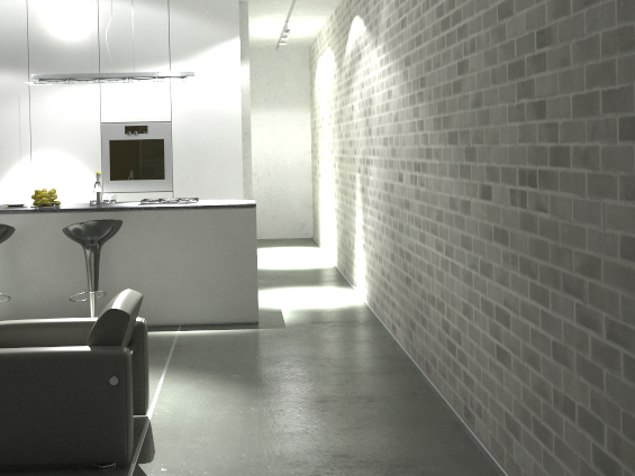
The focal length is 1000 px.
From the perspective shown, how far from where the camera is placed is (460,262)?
5197 millimetres

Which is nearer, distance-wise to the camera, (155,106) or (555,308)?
(555,308)

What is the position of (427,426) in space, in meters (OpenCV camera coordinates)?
(0.56, 0.95, 5.18)

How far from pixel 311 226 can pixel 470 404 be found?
35.3ft

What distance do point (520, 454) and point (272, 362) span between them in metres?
2.78

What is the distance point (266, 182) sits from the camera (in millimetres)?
15658

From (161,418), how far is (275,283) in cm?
525

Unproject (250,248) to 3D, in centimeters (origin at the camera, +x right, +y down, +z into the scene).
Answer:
(-55, 8, 811)

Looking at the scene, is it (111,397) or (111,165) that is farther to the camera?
(111,165)

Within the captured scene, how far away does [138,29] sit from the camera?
973 cm

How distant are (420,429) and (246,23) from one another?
6.37 meters

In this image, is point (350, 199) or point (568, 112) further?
point (350, 199)

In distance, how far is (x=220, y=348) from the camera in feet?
23.6

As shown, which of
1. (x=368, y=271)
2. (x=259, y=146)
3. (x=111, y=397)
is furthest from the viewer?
(x=259, y=146)

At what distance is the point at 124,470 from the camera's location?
4.51 metres

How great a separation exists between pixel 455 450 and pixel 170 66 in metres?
6.16

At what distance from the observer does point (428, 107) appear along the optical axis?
5890 millimetres

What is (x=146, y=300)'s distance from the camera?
8.08 metres

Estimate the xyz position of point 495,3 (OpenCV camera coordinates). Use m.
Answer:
(0.77, -1.02, 4.31)

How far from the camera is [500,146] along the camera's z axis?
14.1 ft

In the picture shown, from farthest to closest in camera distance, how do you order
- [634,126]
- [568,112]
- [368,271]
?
[368,271], [568,112], [634,126]

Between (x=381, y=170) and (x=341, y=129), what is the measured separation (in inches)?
123

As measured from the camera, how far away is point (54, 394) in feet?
14.6
